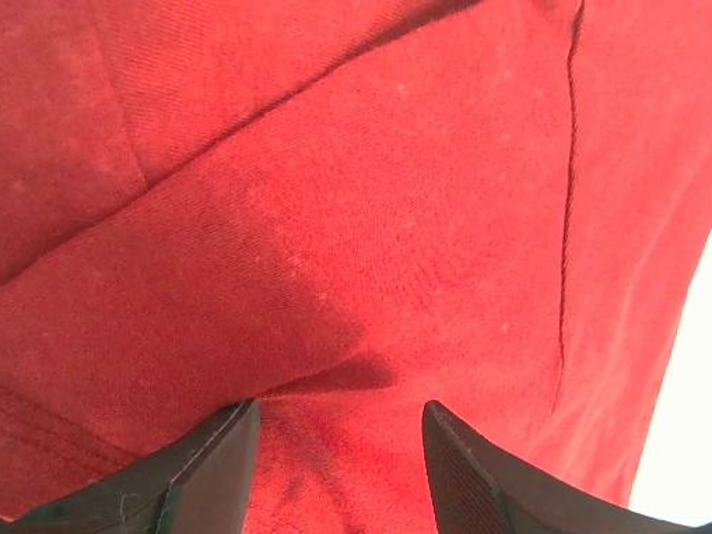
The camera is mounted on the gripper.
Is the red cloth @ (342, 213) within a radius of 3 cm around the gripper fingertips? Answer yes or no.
No
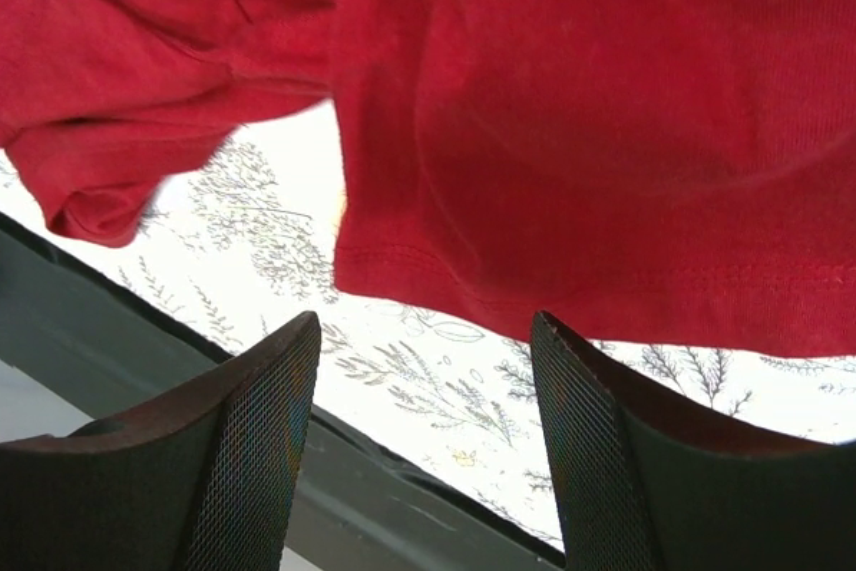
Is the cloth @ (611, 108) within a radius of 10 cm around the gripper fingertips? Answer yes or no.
Yes
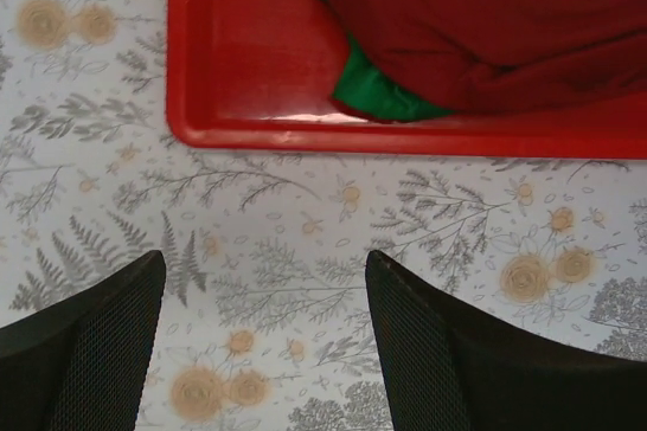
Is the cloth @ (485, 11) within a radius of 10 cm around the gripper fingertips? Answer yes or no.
No
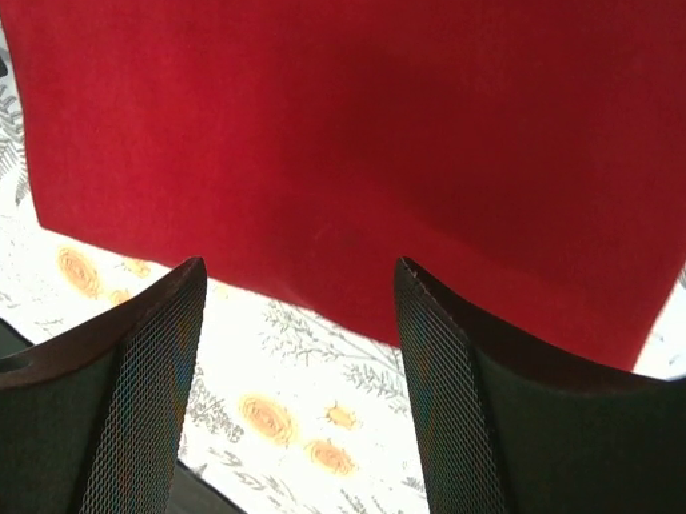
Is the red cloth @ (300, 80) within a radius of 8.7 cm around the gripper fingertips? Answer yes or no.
Yes
